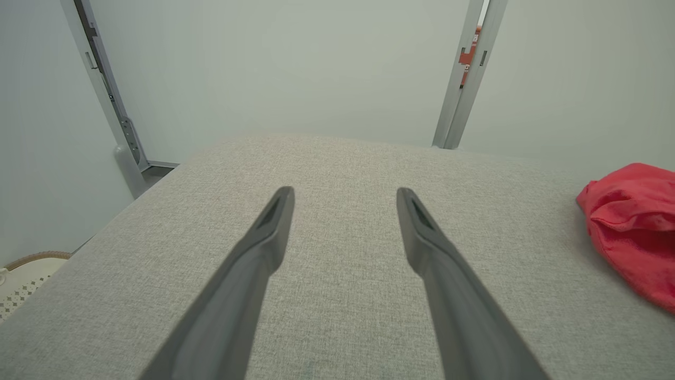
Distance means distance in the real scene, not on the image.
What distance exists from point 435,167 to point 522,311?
0.212 metres

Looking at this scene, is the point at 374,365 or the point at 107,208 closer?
the point at 374,365

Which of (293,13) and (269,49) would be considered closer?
(293,13)

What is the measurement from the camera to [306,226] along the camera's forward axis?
0.257 m

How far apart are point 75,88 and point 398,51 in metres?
0.711

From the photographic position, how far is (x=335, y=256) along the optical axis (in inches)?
9.02

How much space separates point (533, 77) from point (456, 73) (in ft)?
0.608

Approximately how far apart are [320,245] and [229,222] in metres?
0.100

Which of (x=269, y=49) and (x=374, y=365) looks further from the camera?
(x=269, y=49)

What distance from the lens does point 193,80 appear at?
2.354 ft

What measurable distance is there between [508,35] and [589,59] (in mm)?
209

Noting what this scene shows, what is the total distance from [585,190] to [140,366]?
1.476 feet

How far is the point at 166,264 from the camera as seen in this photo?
221mm

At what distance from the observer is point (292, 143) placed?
424 mm

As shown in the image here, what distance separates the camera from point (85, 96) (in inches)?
20.61

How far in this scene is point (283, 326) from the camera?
7.16 inches

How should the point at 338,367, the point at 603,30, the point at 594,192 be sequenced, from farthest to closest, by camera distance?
1. the point at 603,30
2. the point at 594,192
3. the point at 338,367

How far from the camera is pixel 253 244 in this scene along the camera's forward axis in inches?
3.09

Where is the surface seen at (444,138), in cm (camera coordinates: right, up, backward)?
(30.6, 12.8, -73.3)

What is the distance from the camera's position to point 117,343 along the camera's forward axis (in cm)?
16.9

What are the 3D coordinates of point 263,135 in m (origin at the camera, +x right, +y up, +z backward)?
(-0.132, 0.084, -0.458)

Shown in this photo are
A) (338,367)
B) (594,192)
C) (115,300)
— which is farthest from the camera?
(594,192)

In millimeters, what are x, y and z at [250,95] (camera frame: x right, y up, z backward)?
(-246, 248, -724)
